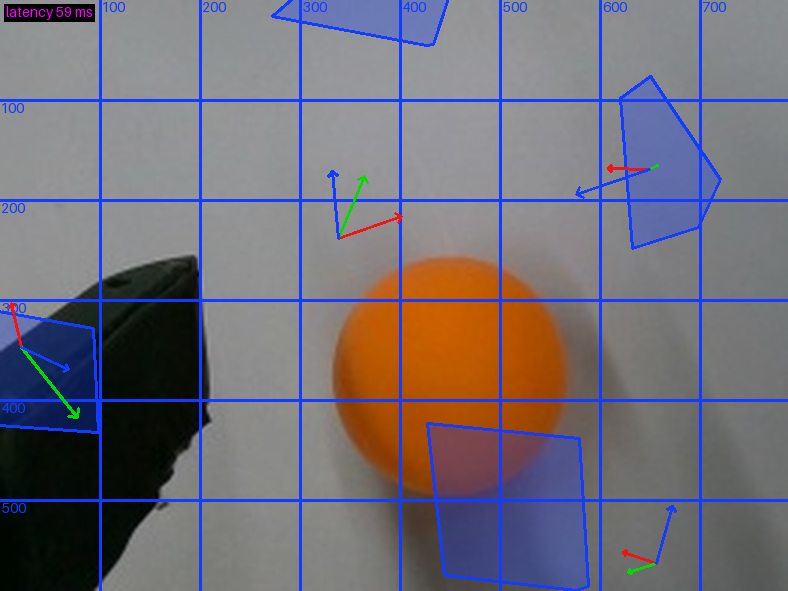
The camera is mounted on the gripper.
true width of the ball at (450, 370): 39 millimeters.
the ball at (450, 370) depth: 99 millimeters.
